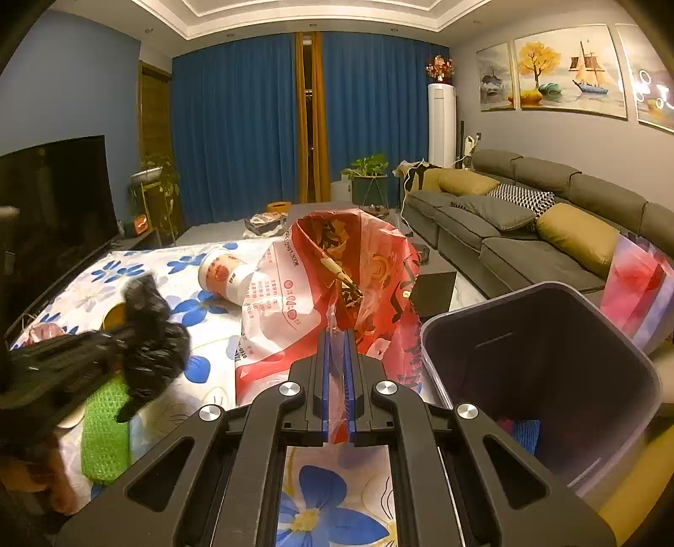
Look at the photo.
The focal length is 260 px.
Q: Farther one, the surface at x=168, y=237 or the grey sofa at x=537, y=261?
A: the surface at x=168, y=237
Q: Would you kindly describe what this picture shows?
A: A gripper is at a red and white plastic bag on a floral-covered table in a living room, with an open bin beside it and a sofa, a television and blue curtains further back.
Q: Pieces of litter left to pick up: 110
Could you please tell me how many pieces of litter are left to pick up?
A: 110 pieces
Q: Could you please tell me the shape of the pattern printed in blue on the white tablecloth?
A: Flower-shaped
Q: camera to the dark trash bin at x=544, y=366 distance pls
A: 0.9 feet
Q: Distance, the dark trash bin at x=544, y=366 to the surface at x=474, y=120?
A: 10.4 feet
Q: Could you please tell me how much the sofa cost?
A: I'm afraid the photo can't tell me the sofa's price.
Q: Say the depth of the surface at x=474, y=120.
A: 7.7 feet
